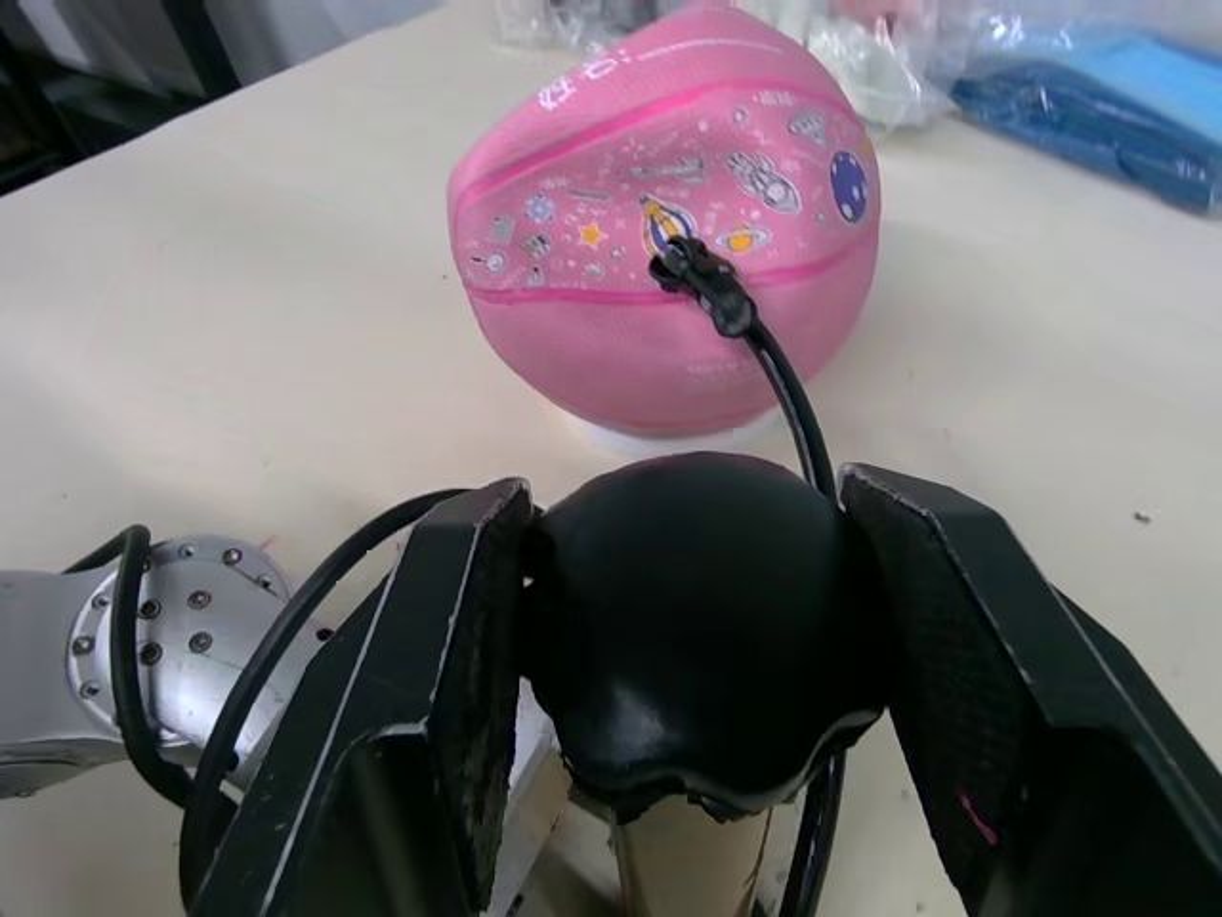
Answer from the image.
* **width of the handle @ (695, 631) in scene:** 4.0 cm
